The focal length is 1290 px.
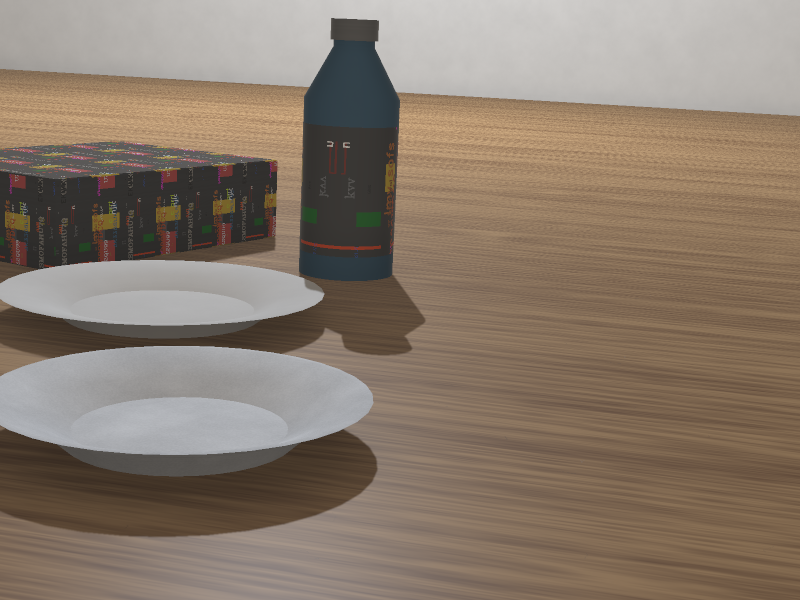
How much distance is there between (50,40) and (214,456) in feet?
10.936

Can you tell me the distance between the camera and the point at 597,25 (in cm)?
316.3

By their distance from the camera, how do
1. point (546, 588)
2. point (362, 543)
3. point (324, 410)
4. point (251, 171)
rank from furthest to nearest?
point (251, 171), point (324, 410), point (362, 543), point (546, 588)

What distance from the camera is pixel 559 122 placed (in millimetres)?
2430

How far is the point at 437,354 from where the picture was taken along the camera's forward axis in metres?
0.636

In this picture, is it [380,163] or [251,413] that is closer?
[251,413]

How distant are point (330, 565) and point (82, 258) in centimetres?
47.5

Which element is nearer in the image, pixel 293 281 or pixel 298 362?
pixel 298 362

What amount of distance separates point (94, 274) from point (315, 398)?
0.270m

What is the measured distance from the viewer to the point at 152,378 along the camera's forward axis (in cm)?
53.5

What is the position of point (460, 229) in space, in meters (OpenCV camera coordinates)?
(0.049, -0.057, 1.045)

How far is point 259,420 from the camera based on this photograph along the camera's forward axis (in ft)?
1.651

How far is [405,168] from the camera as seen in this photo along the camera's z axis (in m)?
1.490

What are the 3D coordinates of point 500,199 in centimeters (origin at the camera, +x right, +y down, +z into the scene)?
(9.7, -9.7, 124.8)

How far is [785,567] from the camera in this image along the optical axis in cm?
39.5

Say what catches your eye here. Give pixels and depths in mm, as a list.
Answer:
- bottle (349, 161): 795 mm

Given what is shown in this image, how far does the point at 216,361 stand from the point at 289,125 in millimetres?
1536

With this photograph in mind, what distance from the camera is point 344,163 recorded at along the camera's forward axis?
0.795 metres
